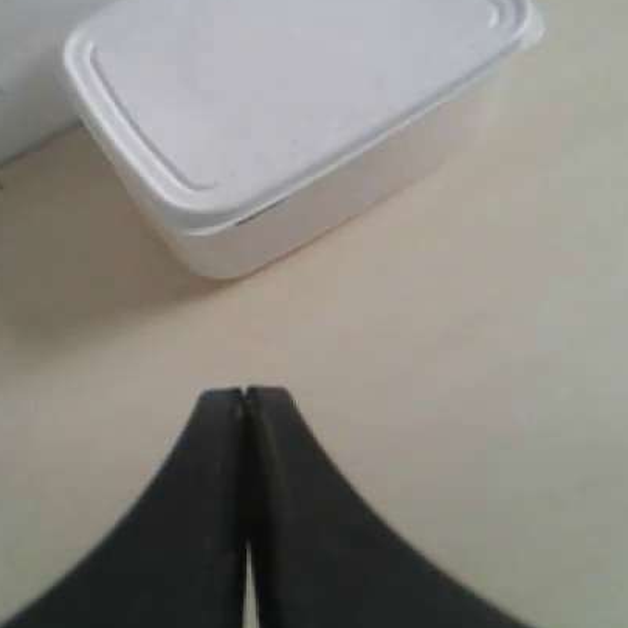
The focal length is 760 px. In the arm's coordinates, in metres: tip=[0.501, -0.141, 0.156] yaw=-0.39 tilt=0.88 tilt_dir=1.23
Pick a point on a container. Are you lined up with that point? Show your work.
Container: pixel (301, 58)
Spot straight below the gripper: (275, 583)
Gap right in the image ≈ 0.019 m
Gap up in the image ≈ 0.202 m
Image right, in the arm's axes = (cos(yaw), sin(yaw)) = (cos(-0.39), sin(-0.39)) = (0.925, -0.380)
Image up, in the arm's axes = (-sin(yaw), cos(yaw)) = (0.380, 0.925)
Move = gap right * image right + gap up * image up = 0.019 * (0.925, -0.380) + 0.202 * (0.380, 0.925) = (0.094, 0.180) m
Goal = tip + move = (0.501, -0.141) + (0.094, 0.180) = (0.595, 0.039) m
Length of the move = sqrt(0.094^2 + 0.180^2) = 0.203 m
Lined up (within 0.02 m)? 0.203 >= 0.02, so no
